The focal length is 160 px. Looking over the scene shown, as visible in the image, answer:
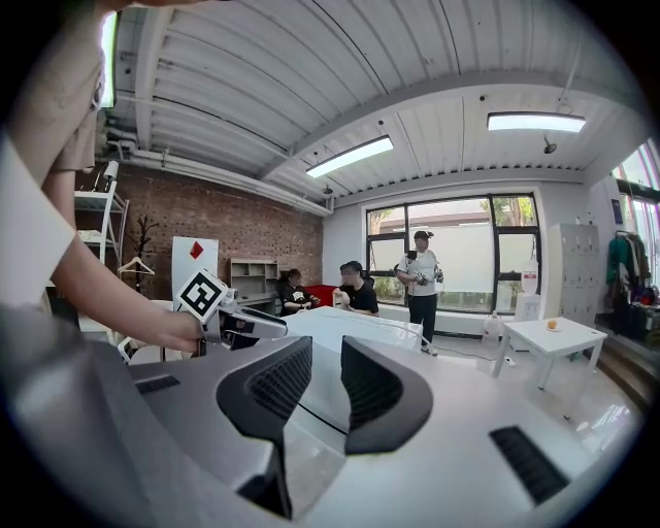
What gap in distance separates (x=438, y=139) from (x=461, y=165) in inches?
33.58

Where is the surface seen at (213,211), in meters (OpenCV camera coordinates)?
(-1.879, -0.773, 2.089)

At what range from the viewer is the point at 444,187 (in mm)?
2409

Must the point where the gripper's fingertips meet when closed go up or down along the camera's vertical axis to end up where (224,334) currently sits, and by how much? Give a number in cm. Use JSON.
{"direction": "down", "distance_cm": 7.9}

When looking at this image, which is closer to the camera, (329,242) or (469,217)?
(469,217)

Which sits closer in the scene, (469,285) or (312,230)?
(469,285)

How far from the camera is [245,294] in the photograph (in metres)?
2.52

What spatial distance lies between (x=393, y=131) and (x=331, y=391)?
2.48 m

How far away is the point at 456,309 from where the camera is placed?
97.94 inches

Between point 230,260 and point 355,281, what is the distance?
1.95 m

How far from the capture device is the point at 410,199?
116.31 inches

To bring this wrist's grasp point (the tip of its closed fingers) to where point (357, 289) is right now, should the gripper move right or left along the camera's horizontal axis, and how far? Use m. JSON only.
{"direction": "right", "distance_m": 0.320}

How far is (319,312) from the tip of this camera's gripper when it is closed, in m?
0.55

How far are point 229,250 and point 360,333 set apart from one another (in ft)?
8.61

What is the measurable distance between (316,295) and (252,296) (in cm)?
126.8

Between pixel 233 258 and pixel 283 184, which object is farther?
pixel 283 184

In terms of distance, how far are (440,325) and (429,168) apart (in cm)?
284.5

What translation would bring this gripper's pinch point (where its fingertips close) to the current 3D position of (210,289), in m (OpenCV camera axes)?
(-0.184, -0.007, 0.103)

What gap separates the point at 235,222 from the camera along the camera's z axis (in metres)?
2.39

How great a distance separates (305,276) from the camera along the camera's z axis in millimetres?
3685

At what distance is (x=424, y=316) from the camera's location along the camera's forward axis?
71.27 inches

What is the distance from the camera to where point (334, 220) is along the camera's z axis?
155.82 inches

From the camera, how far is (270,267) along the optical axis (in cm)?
290.3

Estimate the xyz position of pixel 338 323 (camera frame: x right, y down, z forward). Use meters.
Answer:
(0.025, 0.220, 0.521)

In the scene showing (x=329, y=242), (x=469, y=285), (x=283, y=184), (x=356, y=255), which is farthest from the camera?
(x=329, y=242)

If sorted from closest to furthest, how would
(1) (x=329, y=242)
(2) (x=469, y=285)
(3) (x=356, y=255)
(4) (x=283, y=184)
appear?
1. (2) (x=469, y=285)
2. (4) (x=283, y=184)
3. (3) (x=356, y=255)
4. (1) (x=329, y=242)

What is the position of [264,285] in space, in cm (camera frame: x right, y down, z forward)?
(-125.7, 46.7, 276.9)
